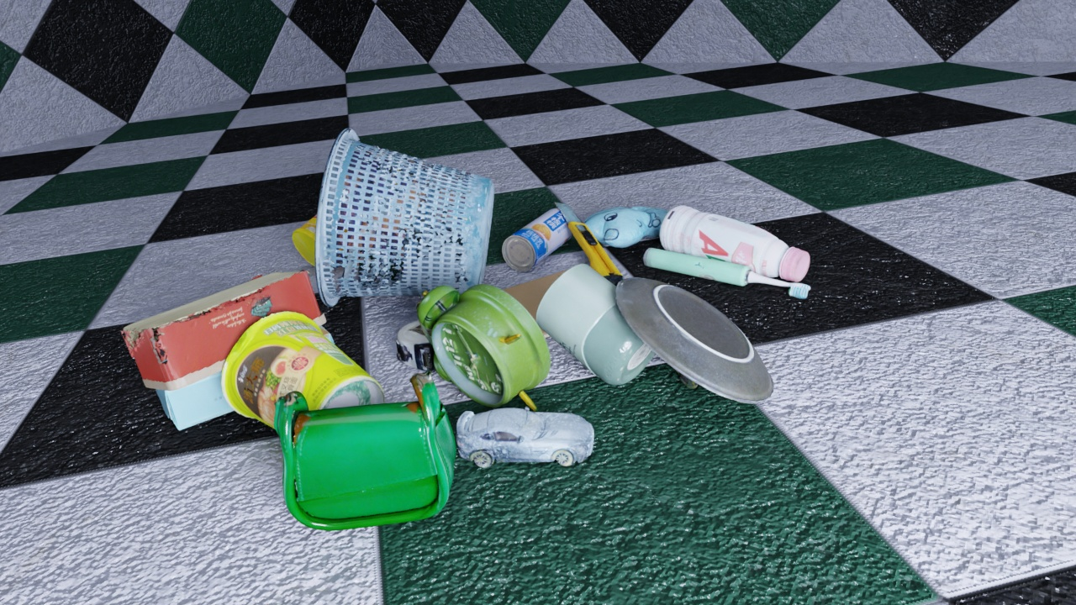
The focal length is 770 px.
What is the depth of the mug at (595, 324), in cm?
78.3
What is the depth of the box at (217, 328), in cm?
75.1
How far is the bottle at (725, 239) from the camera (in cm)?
100.1
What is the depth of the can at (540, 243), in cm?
110.4
